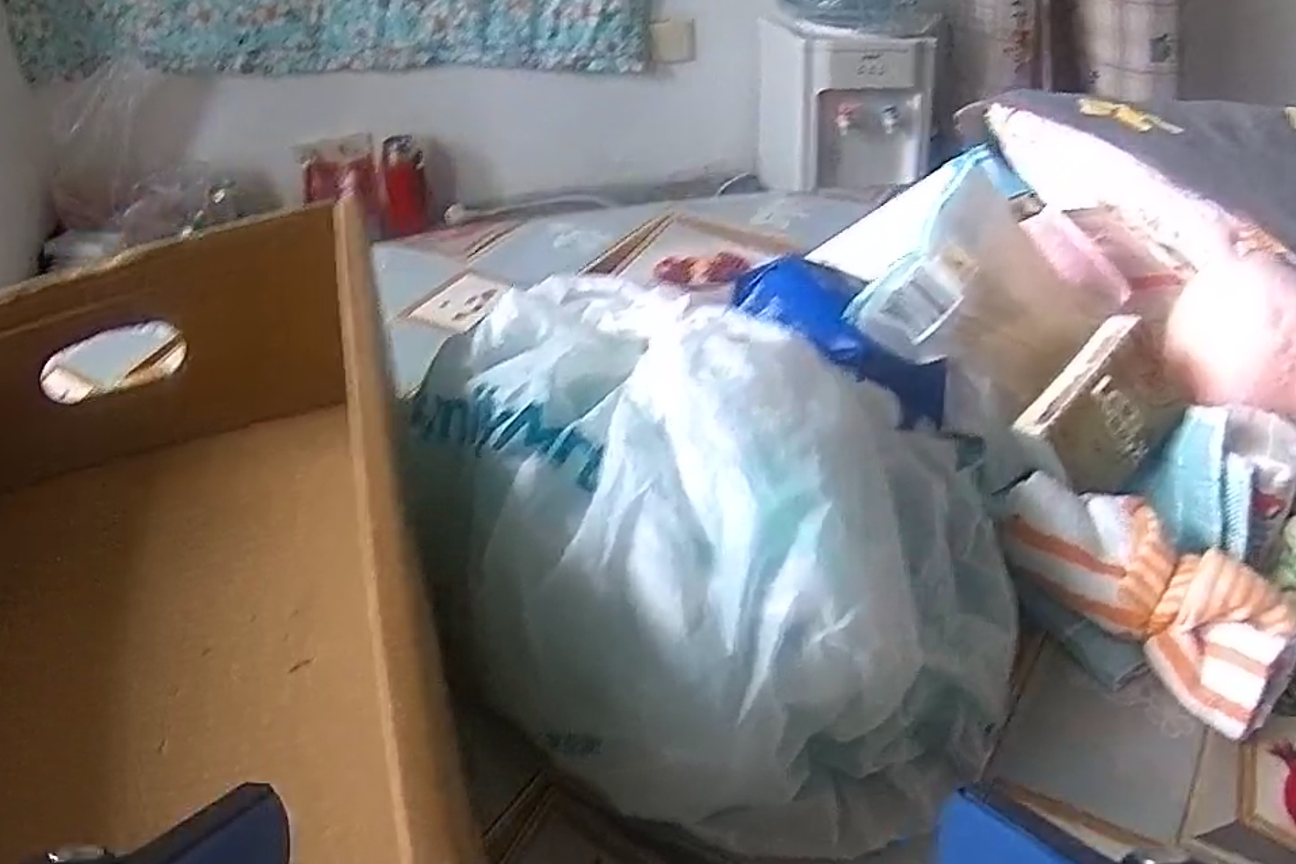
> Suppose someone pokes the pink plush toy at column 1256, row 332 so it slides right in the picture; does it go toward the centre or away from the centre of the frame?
Away from the centre.
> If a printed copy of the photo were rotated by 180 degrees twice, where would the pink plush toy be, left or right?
Right.
